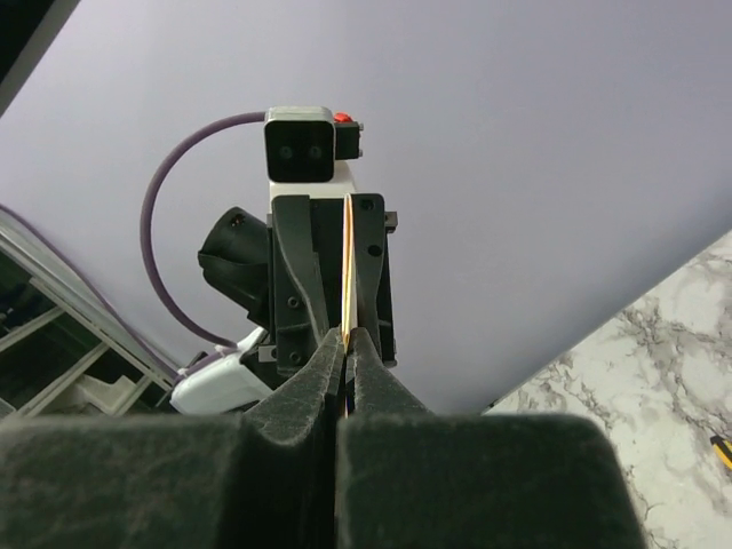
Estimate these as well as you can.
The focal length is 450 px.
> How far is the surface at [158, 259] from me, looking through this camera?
0.774m
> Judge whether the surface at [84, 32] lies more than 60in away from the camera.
nope
